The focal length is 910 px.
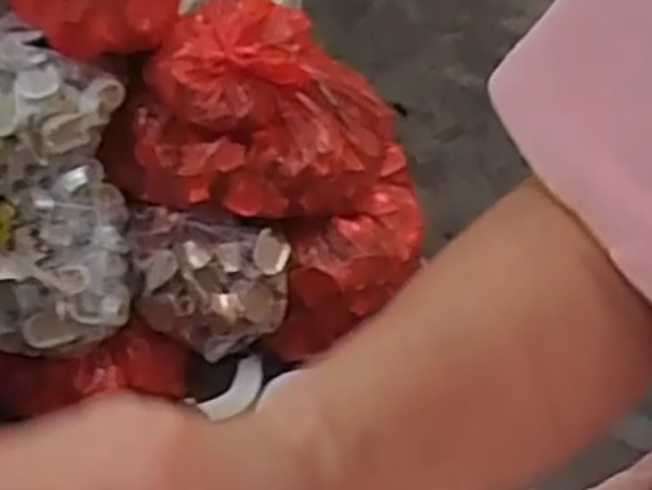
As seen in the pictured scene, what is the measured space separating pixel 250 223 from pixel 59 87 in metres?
0.275

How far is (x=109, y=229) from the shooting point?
3.466 ft

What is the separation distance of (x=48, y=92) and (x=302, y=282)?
391 millimetres

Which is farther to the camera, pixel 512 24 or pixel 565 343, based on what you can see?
pixel 512 24

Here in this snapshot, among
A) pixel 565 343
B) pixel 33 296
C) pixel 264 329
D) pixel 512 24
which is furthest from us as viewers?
pixel 512 24

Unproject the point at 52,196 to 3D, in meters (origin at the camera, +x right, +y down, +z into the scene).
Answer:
(-0.304, -0.054, 1.004)

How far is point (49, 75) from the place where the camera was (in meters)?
0.956

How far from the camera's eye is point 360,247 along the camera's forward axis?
1.183 m

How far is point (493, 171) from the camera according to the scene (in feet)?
5.057

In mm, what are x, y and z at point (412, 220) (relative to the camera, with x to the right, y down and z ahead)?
(120, -34, 1257)

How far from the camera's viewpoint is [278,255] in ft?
3.586

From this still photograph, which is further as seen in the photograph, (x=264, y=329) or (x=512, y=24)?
(x=512, y=24)

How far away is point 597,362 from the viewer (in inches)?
11.02

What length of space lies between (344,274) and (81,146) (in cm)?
36.0

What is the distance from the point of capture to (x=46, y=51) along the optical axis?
96.5 centimetres

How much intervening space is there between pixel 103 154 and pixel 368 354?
89.4cm

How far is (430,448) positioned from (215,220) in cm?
86.5

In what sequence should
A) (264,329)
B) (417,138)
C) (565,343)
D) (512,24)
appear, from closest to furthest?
1. (565,343)
2. (264,329)
3. (417,138)
4. (512,24)

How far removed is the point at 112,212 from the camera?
1068 millimetres

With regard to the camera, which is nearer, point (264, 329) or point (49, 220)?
point (49, 220)

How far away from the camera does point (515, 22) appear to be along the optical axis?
2087 millimetres

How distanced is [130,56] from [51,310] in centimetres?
29.5

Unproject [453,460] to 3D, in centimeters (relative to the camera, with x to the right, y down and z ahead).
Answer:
(3.3, 5.6, 23.9)
